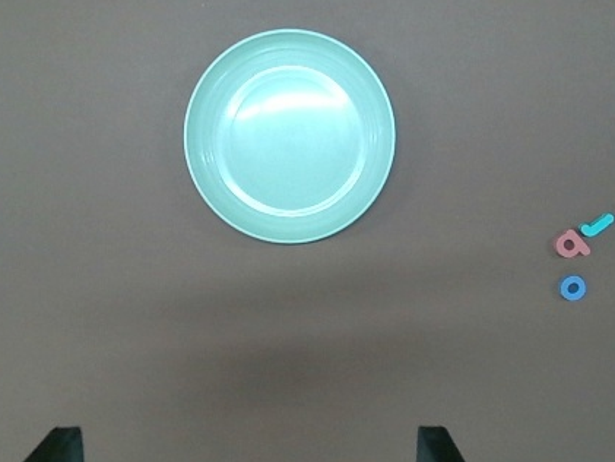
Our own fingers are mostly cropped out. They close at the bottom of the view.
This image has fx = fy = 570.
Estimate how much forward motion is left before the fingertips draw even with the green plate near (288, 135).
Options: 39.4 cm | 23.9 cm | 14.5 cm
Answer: 39.4 cm
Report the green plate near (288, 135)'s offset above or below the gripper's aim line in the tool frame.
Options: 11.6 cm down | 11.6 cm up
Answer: 11.6 cm up
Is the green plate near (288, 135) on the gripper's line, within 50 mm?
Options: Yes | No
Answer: No
